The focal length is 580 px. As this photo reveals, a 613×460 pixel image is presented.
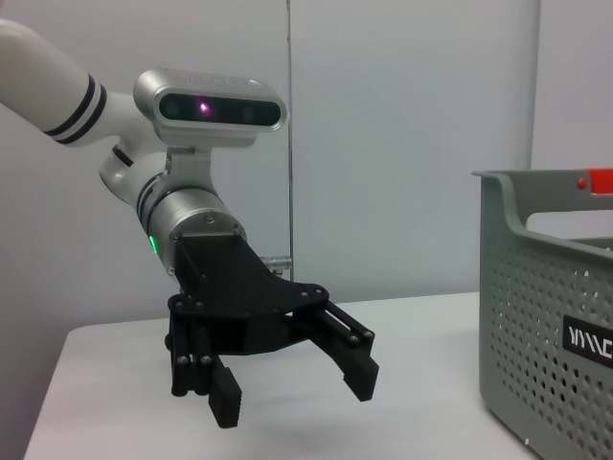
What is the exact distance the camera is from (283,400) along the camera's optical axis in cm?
51.3

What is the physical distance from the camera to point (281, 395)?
1.712 feet

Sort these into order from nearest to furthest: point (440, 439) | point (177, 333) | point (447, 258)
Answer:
point (177, 333) → point (440, 439) → point (447, 258)

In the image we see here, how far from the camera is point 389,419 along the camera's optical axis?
47.8cm

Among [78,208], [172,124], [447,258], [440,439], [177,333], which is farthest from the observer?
[447,258]

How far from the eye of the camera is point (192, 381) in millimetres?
298

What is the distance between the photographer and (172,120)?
1.195ft

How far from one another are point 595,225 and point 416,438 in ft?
1.490

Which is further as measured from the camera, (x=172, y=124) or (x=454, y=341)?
(x=454, y=341)

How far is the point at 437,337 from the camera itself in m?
0.666

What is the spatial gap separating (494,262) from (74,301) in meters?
0.574

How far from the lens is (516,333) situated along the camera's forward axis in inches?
16.59

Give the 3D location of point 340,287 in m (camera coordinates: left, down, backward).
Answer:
(-0.043, 0.083, -0.868)

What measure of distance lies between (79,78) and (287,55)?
39.4 cm

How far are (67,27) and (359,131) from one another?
0.398 m

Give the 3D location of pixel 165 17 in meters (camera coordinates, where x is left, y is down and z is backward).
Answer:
(0.186, -0.272, -0.742)

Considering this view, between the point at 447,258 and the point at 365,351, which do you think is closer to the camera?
the point at 365,351

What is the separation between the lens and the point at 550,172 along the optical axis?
0.517m

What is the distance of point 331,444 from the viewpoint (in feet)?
1.444

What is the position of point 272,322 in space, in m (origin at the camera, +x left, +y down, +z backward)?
(0.023, 0.052, -0.331)

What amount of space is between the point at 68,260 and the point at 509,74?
66.2 centimetres

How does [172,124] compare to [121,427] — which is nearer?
[172,124]

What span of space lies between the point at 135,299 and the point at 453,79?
54.0cm
